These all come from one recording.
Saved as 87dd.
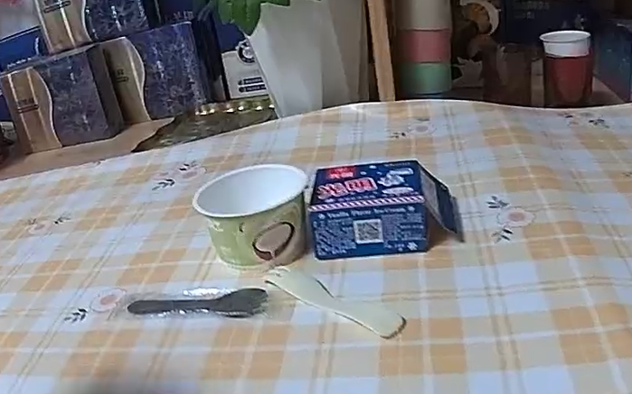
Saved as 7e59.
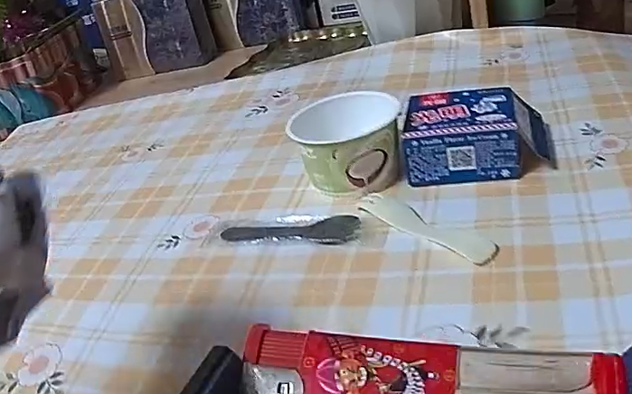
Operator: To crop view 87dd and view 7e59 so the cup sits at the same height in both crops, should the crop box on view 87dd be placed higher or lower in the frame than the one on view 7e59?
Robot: Lower
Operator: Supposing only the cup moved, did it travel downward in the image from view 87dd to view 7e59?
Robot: No
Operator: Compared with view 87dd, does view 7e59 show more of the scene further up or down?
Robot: Down
